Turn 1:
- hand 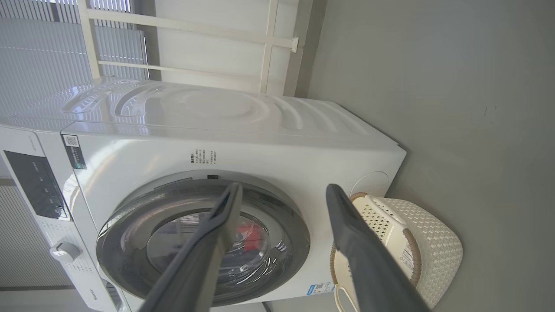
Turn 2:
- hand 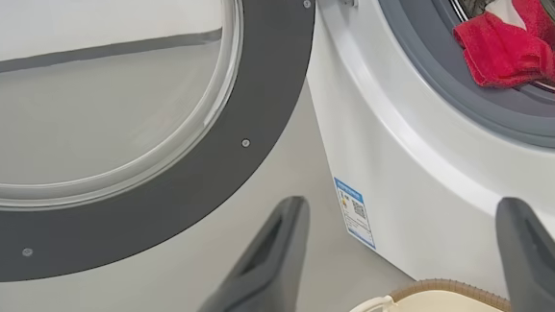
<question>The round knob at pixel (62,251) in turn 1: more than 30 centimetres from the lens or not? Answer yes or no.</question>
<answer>yes</answer>
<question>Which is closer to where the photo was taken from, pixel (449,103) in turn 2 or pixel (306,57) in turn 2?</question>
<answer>Going with pixel (449,103) in turn 2.</answer>
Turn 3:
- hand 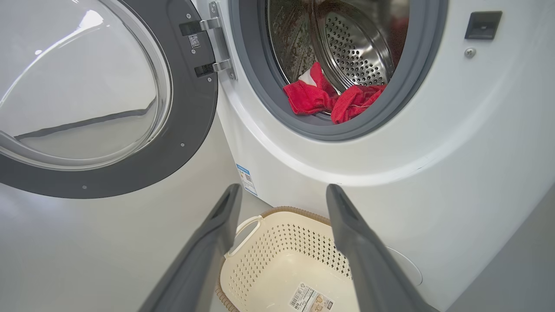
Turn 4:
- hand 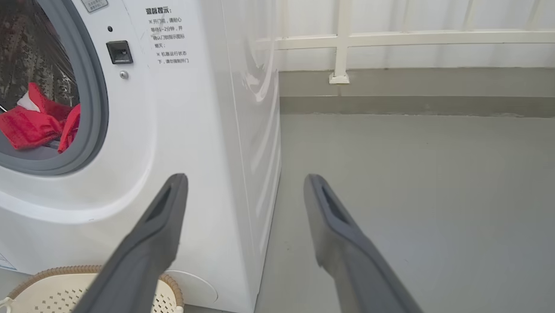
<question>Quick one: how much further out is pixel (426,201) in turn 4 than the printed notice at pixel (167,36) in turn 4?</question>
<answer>Looks like 44.9 centimetres.</answer>
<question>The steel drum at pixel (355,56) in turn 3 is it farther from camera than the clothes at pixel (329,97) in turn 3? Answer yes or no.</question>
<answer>yes</answer>
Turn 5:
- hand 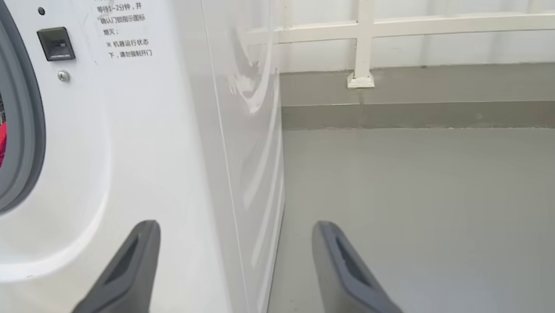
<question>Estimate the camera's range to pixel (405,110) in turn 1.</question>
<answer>I'd say 48.5 centimetres.</answer>
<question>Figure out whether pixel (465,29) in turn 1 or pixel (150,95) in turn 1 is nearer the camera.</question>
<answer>Pixel (465,29) in turn 1 is closest.</answer>
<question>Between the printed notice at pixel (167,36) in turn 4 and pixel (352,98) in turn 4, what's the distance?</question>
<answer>It's about 72.5 centimetres.</answer>
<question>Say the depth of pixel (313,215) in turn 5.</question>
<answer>It's roughly 68.9 centimetres from the lens.</answer>
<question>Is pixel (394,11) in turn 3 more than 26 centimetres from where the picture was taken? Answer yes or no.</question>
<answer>yes</answer>
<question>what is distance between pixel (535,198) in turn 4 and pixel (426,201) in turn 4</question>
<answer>I get 21.7 centimetres.</answer>
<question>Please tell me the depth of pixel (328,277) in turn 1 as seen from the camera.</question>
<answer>That's 67.5 centimetres.</answer>
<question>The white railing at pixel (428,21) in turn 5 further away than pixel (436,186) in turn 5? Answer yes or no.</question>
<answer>yes</answer>
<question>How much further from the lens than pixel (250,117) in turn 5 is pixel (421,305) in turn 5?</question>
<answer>It's 16.4 centimetres deeper.</answer>
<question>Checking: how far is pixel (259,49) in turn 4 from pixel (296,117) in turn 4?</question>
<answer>approx 53.8 centimetres</answer>
